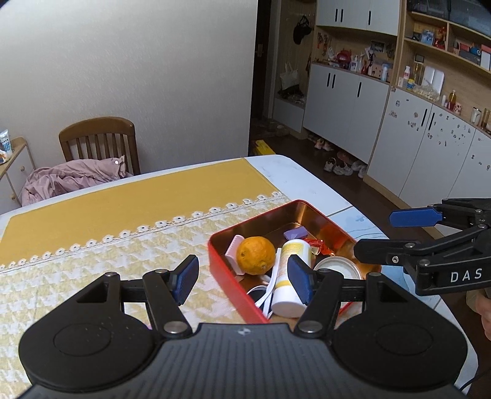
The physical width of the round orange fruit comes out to 2.0 in.
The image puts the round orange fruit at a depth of 11.4 in.
